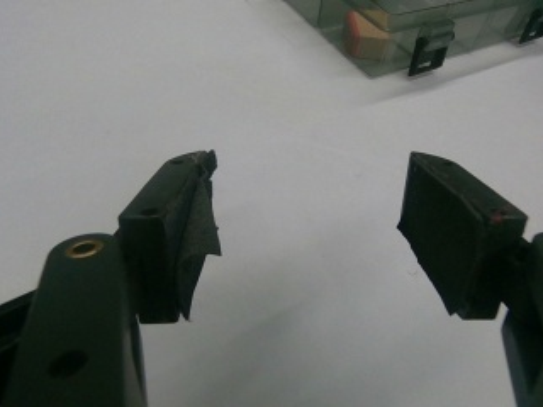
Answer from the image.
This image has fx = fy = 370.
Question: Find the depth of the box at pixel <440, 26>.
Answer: 21.3 cm.

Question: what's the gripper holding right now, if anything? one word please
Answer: nothing

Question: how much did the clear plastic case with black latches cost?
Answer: i can't tell its price from a photo.

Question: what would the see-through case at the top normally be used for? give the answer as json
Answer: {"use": "storing and organizing small items"}

